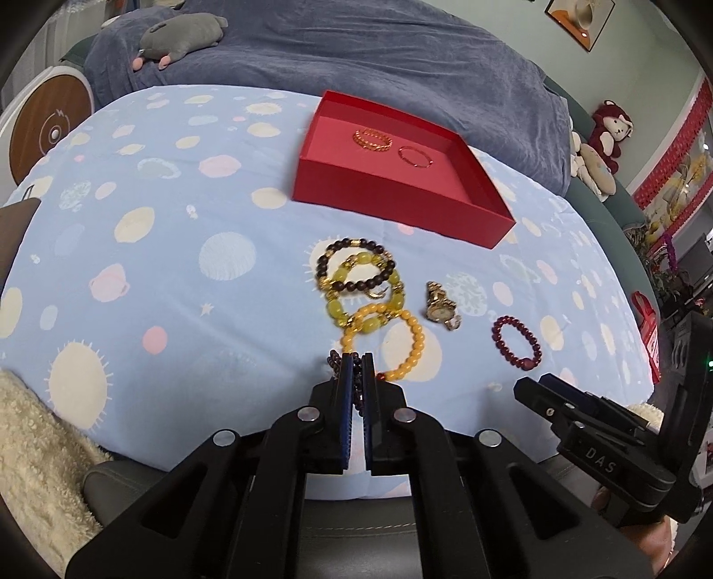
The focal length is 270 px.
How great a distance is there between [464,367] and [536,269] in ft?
0.730

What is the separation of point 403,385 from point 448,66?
1406 mm

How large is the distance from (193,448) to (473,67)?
1.596m

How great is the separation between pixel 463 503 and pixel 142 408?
173 mm

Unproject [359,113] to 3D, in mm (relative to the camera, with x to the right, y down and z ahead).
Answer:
(4, -282, 374)

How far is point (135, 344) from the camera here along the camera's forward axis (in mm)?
135

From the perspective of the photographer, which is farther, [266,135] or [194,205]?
[266,135]

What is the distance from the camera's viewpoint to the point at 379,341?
0.637 feet

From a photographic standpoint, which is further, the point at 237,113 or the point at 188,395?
the point at 237,113

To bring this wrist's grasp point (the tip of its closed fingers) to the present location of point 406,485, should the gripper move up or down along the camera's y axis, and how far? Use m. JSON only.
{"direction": "down", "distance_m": 0.090}

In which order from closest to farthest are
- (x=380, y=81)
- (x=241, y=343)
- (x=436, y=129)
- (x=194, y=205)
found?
1. (x=241, y=343)
2. (x=194, y=205)
3. (x=436, y=129)
4. (x=380, y=81)

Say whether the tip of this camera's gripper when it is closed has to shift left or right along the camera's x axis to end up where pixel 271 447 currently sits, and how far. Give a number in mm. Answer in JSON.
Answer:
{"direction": "left", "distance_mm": 21}

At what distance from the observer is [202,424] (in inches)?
5.00

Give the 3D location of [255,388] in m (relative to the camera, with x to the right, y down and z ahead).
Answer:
(-0.061, 0.060, 0.150)

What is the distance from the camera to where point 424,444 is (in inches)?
2.37

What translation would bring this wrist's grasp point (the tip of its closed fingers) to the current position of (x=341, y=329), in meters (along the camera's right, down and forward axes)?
(-0.011, -0.007, 0.060)

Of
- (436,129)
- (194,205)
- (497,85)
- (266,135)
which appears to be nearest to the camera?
(194,205)

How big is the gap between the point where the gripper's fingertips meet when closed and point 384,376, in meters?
0.058

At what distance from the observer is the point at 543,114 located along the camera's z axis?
0.988 metres

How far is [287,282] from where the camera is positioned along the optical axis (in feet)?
0.651

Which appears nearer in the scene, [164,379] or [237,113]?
[164,379]

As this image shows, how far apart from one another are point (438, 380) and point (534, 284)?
21.4 centimetres

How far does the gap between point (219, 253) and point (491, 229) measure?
27.2 cm

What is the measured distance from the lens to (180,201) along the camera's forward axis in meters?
0.208

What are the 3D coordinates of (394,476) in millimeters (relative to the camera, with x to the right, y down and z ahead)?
(24, 118, 143)

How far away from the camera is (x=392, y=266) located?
0.225 meters

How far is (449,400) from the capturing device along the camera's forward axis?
18.3 cm
